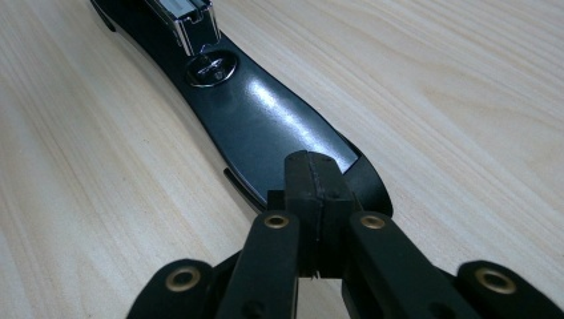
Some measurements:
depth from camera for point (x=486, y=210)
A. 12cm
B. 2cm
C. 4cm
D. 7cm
A. 12cm
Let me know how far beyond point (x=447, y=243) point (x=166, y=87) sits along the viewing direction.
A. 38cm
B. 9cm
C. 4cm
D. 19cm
C. 4cm
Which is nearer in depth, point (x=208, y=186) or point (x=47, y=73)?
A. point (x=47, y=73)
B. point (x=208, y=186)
B. point (x=208, y=186)
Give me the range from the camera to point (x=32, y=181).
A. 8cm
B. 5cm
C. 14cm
C. 14cm
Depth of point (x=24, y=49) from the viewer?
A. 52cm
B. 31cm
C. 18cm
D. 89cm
C. 18cm
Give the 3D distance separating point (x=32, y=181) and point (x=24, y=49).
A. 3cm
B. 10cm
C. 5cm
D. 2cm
B. 10cm
